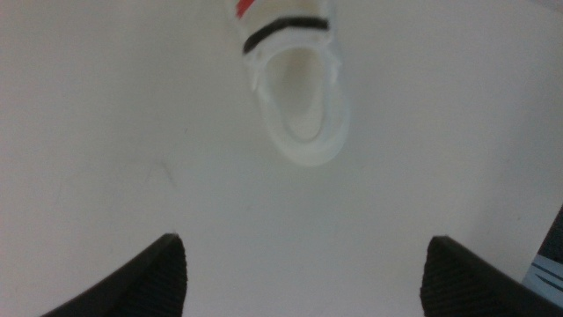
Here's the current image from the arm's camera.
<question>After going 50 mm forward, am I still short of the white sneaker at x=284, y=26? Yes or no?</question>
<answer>Yes</answer>
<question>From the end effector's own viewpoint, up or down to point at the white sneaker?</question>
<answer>up</answer>
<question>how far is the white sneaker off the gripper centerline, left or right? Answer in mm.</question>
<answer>left by 5</answer>
